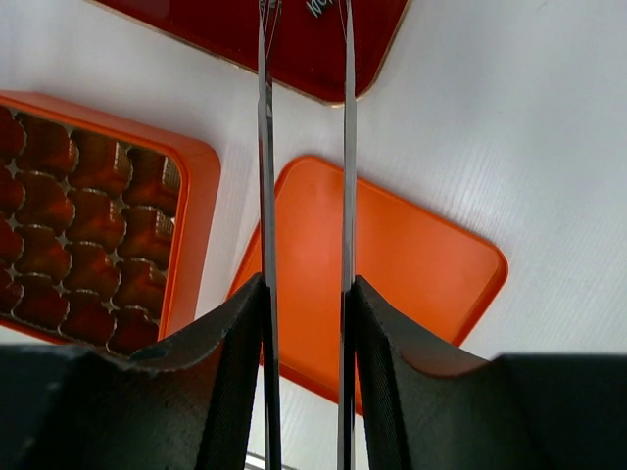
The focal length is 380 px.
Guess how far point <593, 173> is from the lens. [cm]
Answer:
25.9
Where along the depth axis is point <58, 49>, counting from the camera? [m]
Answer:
0.292
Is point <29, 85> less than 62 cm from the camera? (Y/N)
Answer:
Y
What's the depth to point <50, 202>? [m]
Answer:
0.304
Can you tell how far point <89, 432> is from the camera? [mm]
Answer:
36
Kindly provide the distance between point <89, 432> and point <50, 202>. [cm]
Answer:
33.2
